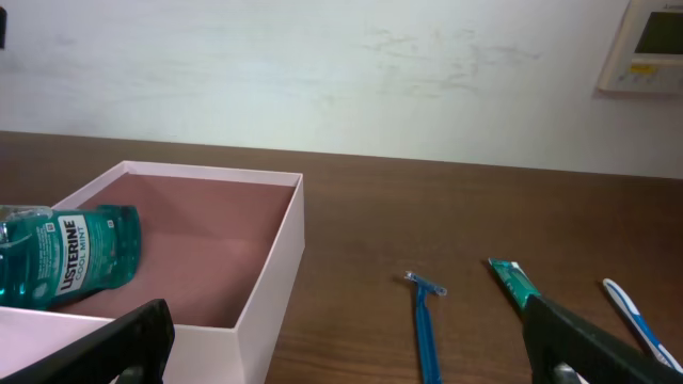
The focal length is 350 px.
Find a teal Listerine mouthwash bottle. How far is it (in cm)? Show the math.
Location: (69, 250)
Edges: (70, 210), (70, 299)
Size in pixels = 299 - 210 = 89 px
True size ≈ 7.2 cm
Distance = focal length · true size / size in pixels = 350 · 7.2 / 89 = 28.3 cm
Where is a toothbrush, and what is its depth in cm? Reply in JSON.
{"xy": [622, 300], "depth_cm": 32.3}
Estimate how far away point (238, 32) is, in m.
0.548
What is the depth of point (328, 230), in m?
0.424
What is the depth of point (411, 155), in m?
0.622
